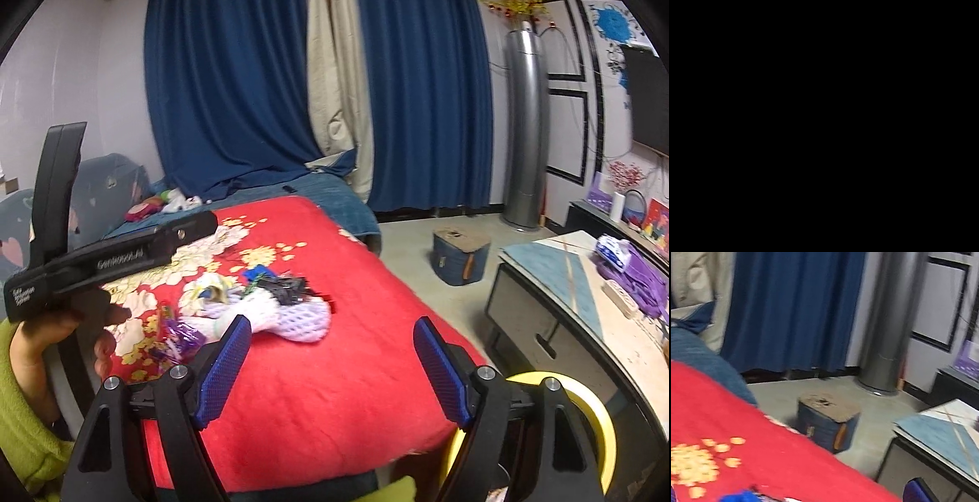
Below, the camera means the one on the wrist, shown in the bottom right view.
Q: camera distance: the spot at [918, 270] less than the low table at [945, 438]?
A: no
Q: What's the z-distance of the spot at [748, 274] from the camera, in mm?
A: about 1674 mm
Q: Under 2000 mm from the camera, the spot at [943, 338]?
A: no
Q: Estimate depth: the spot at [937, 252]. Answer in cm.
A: about 225.1 cm
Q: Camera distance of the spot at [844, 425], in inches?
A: about 52.9 in
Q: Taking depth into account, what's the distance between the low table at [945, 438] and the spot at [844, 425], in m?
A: about 0.544 m
